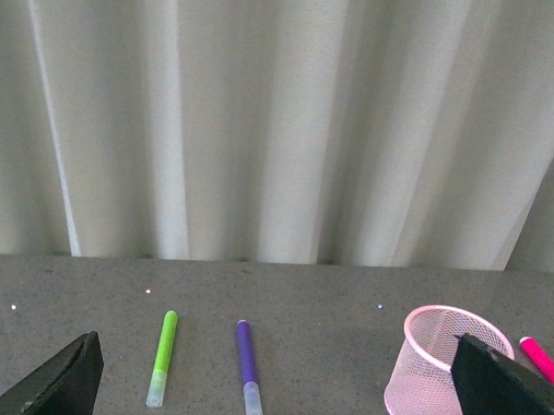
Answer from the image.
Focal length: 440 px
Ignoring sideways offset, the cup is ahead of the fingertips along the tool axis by 0.184 m.
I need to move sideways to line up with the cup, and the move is 0.160 m right.
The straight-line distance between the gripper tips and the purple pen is 0.373 m.
